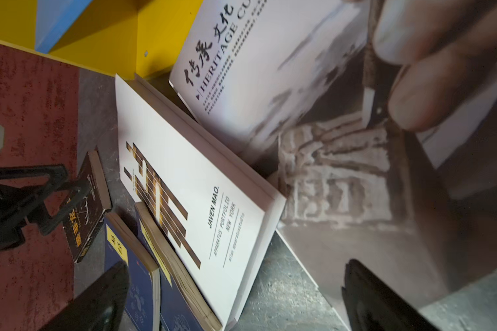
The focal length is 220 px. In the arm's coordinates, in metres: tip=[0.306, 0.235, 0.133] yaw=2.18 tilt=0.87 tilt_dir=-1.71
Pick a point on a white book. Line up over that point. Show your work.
White book: pixel (216, 207)
Spot straight below the gripper: (309, 236)
Gap right in the picture ≈ -0.066 m
Gap up in the picture ≈ 0.014 m
Picture right, in the arm's axes = (cos(yaw), sin(yaw)) = (cos(2.18), sin(2.18)) = (-0.572, 0.820)
Picture up, in the arm's axes = (-sin(yaw), cos(yaw)) = (-0.820, -0.572)
Move = gap right × picture right + gap up × picture up = -0.066 × (-0.572, 0.820) + 0.014 × (-0.820, -0.572) = (0.026, -0.062) m
Goal = tip + move = (0.306, 0.235) + (0.026, -0.062) = (0.332, 0.173) m
Distance to move = √(0.026² + (-0.062)²) = 0.067 m
Already lined up (within 0.02 m)? 0.067 ≥ 0.02, so no
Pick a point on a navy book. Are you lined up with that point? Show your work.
Navy book: pixel (124, 248)
Spot straight below the gripper: (309, 236)
Gap right in the picture ≈ -0.306 m
Gap up in the picture ≈ -0.075 m
Picture right, in the arm's axes = (cos(yaw), sin(yaw)) = (cos(2.18), sin(2.18)) = (-0.572, 0.820)
Picture up, in the arm's axes = (-sin(yaw), cos(yaw)) = (-0.820, -0.572)
Move = gap right × picture right + gap up × picture up = -0.306 × (-0.572, 0.820) + (-0.075) × (-0.820, -0.572) = (0.237, -0.208) m
Goal = tip + move = (0.306, 0.235) + (0.237, -0.208) = (0.543, 0.027) m
Distance to move = √(0.237² + (-0.208)²) = 0.315 m
Lined up (within 0.02 m)? 0.315 ≥ 0.02, so no
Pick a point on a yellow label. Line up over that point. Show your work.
Yellow label: pixel (146, 234)
Spot straight below the gripper: (309, 236)
Gap right in the picture ≈ -0.236 m
Gap up in the picture ≈ -0.043 m
Picture right, in the arm's axes = (cos(yaw), sin(yaw)) = (cos(2.18), sin(2.18)) = (-0.572, 0.820)
Picture up, in the arm's axes = (-sin(yaw), cos(yaw)) = (-0.820, -0.572)
Move = gap right × picture right + gap up × picture up = -0.236 × (-0.572, 0.820) + (-0.043) × (-0.820, -0.572) = (0.170, -0.169) m
Goal = tip + move = (0.306, 0.235) + (0.170, -0.169) = (0.476, 0.066) m
Distance to move = √(0.170² + (-0.169)²) = 0.240 m
Already lined up (within 0.02 m)? 0.240 ≥ 0.02, so no
